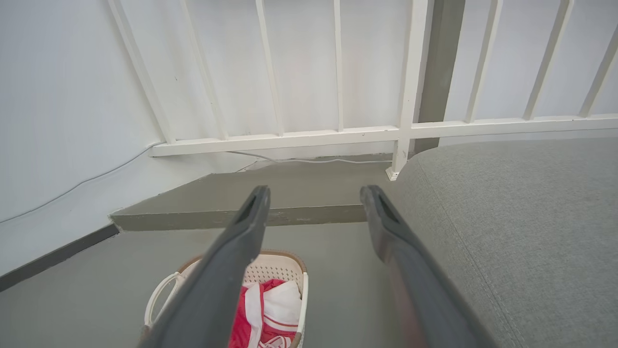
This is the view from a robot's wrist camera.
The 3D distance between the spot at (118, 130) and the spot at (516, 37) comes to 50.0 inches.
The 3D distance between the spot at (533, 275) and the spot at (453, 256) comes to 3.1 inches.
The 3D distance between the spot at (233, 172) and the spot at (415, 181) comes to 29.6 inches.
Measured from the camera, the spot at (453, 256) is 11.3 inches away.
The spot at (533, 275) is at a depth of 8.7 inches.
